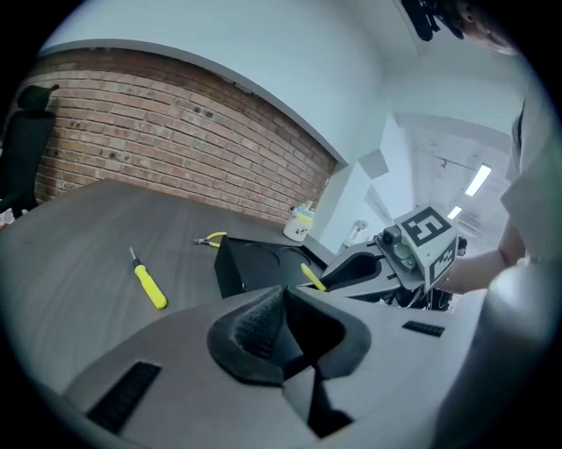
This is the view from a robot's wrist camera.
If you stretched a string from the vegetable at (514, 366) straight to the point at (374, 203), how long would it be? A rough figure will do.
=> can't see any vegetable
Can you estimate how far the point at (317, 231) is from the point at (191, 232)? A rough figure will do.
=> 1.01 m
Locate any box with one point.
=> (255, 262)
